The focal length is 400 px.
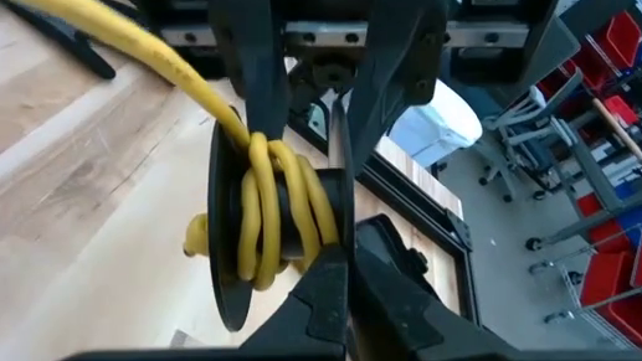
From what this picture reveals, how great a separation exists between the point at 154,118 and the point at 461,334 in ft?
1.33

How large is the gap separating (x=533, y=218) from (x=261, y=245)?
405.4 cm

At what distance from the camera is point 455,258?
64.8 cm

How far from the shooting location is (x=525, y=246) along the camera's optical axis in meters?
3.17

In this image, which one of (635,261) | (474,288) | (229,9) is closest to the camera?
(229,9)

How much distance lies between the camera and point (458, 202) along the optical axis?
2.586ft

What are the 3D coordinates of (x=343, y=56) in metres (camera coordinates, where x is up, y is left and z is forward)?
(0.063, -0.011, 0.208)

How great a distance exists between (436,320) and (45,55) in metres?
0.43

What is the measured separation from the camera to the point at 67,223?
292 mm

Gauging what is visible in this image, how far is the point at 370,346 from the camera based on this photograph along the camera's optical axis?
3.14 inches

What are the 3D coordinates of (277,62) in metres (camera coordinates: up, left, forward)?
(0.049, 0.018, 0.170)

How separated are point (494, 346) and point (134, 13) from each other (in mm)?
522

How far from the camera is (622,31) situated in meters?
3.85

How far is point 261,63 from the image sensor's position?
16.1 cm

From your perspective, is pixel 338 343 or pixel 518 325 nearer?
pixel 338 343

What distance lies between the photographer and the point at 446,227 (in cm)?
66.5

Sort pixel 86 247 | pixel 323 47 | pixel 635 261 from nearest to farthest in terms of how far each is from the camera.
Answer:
pixel 323 47
pixel 86 247
pixel 635 261

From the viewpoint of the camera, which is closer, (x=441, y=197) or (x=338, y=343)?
(x=338, y=343)

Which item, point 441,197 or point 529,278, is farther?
point 529,278

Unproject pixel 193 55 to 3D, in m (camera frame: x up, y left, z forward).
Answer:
(0.069, 0.070, 0.221)

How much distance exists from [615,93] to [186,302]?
445.6 centimetres

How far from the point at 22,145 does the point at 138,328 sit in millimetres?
167

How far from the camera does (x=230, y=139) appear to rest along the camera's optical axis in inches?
4.48
